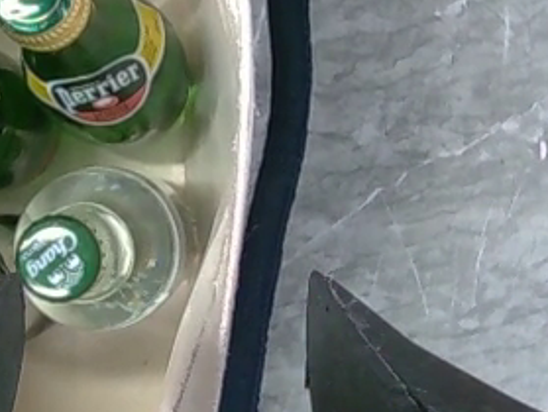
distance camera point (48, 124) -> 357 millimeters
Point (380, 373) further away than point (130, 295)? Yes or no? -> No
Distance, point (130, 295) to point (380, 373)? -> 185 millimeters
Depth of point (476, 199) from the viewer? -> 406 millimeters
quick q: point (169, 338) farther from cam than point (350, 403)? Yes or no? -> Yes
